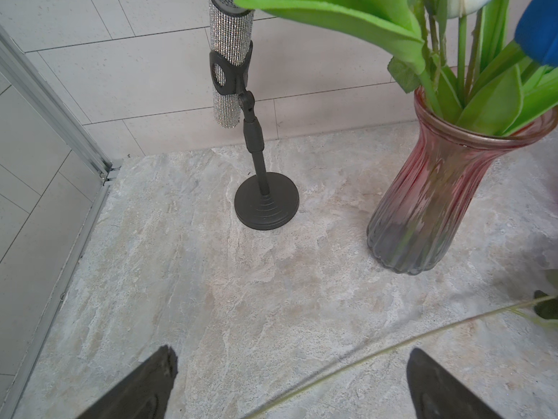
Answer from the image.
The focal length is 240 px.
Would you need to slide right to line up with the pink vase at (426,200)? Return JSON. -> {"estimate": true}
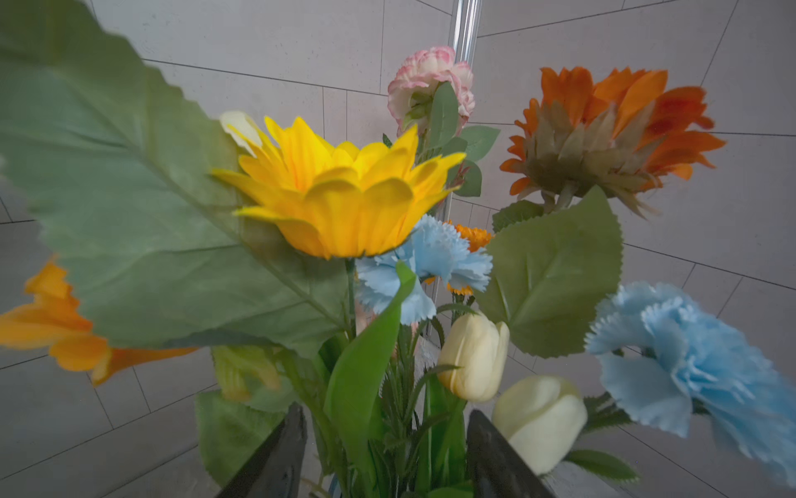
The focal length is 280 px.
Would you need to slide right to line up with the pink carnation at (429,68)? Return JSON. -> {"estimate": true}
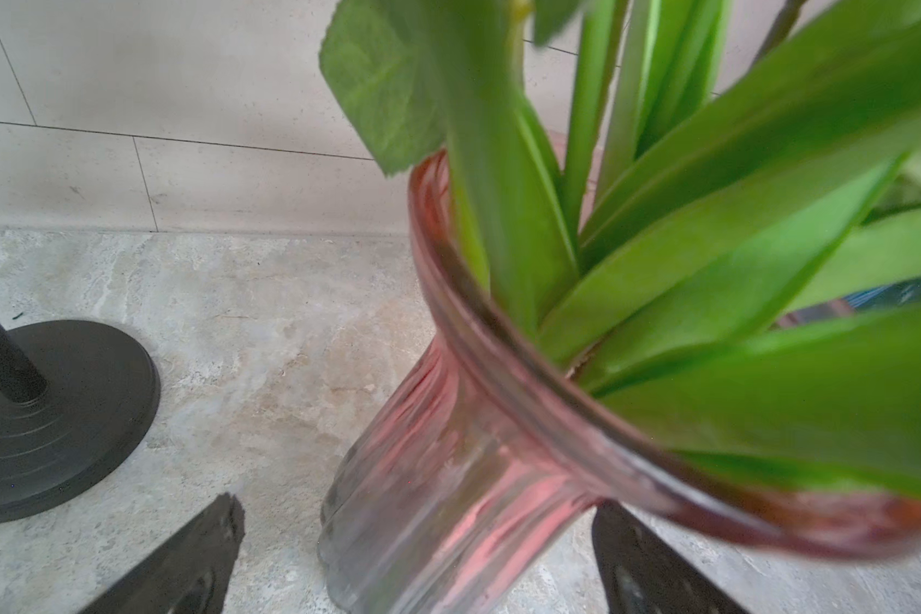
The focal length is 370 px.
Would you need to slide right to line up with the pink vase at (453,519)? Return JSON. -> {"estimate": true}
